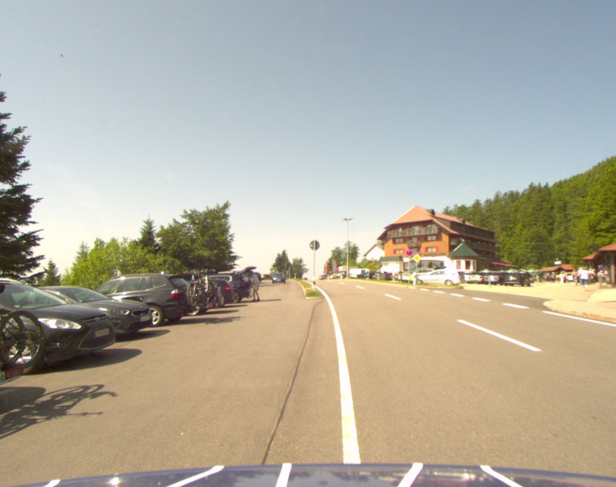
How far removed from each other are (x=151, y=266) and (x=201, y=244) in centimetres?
725

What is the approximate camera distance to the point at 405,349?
7.83 meters

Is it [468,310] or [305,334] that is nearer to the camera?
[305,334]

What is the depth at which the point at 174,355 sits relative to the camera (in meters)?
7.60

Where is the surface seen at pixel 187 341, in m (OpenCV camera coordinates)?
(-3.00, 2.42, 9.24)

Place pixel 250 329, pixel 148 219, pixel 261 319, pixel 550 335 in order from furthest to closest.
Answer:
pixel 148 219, pixel 261 319, pixel 250 329, pixel 550 335

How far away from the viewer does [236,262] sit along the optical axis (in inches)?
2012

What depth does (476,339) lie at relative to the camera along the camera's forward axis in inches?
350

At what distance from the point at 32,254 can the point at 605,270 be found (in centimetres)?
5128

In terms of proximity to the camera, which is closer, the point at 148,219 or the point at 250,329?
the point at 250,329

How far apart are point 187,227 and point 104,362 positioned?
35038 mm

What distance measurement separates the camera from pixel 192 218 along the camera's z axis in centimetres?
4039

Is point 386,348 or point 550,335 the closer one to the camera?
point 386,348

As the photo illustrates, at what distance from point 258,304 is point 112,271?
1918 centimetres

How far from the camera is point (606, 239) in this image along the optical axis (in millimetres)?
70257

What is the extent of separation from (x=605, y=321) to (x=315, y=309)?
9537 millimetres

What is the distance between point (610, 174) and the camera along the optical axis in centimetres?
7162

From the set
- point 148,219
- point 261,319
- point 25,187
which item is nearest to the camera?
point 261,319

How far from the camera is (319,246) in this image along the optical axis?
23028 mm

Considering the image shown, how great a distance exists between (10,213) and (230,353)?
11515 millimetres

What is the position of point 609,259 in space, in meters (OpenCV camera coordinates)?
(31.52, 1.92, 42.58)

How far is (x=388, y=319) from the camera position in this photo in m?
12.6

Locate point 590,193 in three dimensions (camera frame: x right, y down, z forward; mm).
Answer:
(55470, -9447, 80854)
